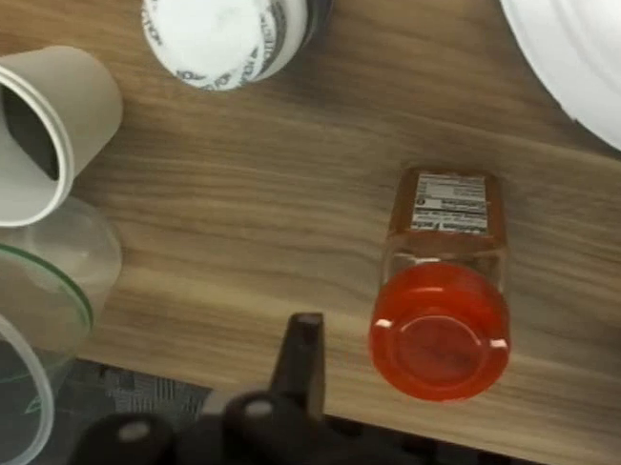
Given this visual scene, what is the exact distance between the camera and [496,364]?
0.681ft

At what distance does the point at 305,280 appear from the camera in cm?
33.5

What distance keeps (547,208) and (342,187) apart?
8.9 cm

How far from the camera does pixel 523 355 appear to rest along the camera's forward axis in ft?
1.083

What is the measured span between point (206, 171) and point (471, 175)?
0.118m

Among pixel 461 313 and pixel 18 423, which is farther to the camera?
pixel 18 423

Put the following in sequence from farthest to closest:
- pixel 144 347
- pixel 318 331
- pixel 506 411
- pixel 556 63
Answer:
pixel 144 347, pixel 506 411, pixel 556 63, pixel 318 331

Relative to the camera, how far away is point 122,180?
33.0 centimetres

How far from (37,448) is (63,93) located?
128mm

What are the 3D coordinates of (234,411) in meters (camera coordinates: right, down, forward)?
(-0.012, 0.029, 0.114)

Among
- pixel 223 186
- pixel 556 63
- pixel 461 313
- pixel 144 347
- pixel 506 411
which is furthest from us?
pixel 144 347

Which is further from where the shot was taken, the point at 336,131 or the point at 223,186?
the point at 223,186

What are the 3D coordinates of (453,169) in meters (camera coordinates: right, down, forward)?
(0.060, -0.026, 0.287)

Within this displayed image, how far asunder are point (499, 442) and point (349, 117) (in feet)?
0.621

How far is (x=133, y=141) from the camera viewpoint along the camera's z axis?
32.0 cm

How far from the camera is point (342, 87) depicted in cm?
28.9

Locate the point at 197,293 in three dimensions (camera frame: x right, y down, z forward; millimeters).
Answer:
(-54, 30, 350)

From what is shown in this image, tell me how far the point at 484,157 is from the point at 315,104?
74 mm

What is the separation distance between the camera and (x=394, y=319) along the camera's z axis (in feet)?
0.682

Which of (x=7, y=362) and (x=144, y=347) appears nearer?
(x=7, y=362)

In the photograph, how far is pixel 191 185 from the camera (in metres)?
0.324

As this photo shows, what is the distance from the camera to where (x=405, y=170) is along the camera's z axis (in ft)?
0.956
